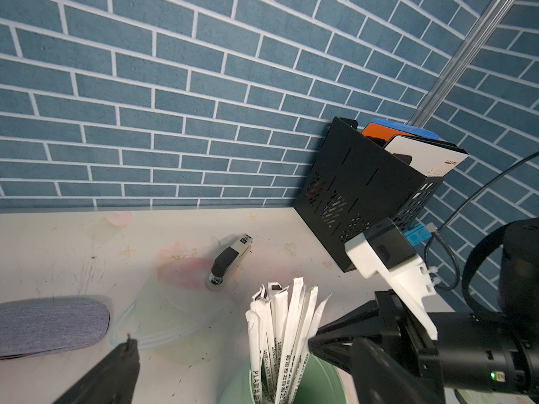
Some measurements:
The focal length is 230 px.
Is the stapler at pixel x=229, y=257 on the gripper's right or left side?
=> left
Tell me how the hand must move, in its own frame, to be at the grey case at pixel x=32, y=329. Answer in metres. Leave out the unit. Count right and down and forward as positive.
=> (-0.275, 0.168, 0.139)
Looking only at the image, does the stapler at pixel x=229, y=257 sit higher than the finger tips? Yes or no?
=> Yes
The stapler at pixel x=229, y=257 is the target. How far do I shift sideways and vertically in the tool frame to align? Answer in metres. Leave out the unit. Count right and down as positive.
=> (-0.026, 0.175)
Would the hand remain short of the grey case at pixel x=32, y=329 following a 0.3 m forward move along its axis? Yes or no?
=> No
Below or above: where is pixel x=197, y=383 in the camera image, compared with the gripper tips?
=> Below
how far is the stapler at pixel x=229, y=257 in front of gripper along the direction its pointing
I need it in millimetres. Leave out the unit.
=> 294
